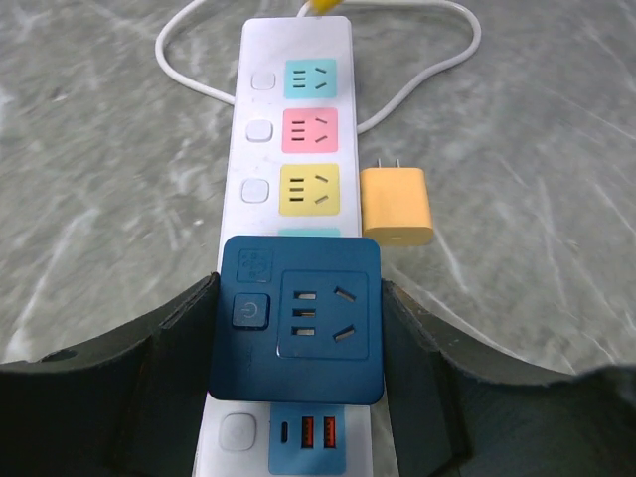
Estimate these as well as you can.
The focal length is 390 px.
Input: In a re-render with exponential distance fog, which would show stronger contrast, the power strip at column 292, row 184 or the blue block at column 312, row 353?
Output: the blue block
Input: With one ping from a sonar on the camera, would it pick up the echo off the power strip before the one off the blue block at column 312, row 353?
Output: no
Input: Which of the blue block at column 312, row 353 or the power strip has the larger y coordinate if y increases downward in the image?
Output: the blue block
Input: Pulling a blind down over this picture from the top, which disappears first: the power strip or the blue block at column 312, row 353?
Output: the power strip
